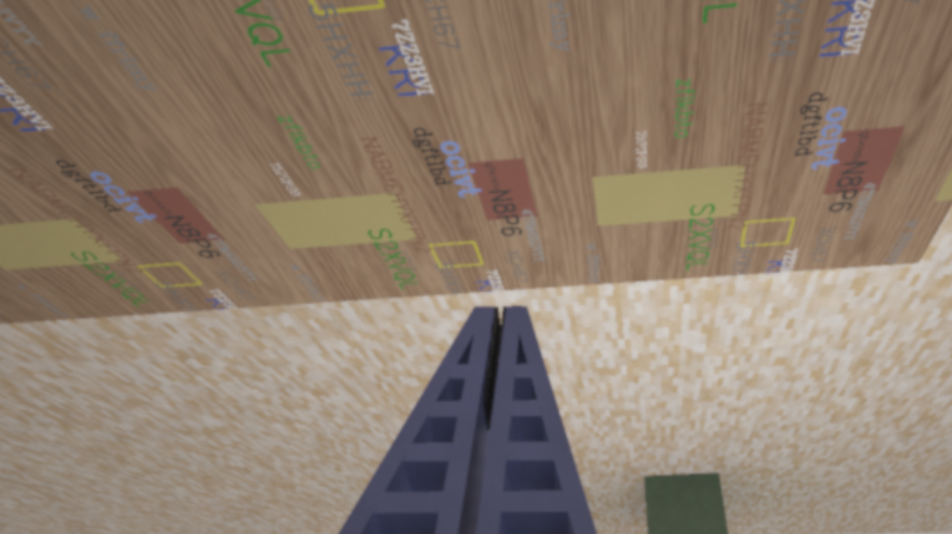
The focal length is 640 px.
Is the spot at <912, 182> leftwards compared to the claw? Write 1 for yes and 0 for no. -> 0
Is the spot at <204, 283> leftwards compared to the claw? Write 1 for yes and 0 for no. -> 1
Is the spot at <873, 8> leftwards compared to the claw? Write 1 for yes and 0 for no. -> 0
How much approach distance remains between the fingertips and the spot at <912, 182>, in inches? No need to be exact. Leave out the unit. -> 8
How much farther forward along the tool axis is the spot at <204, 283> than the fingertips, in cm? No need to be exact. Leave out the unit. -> 22
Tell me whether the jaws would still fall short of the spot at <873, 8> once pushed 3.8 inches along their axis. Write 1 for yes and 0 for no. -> 1
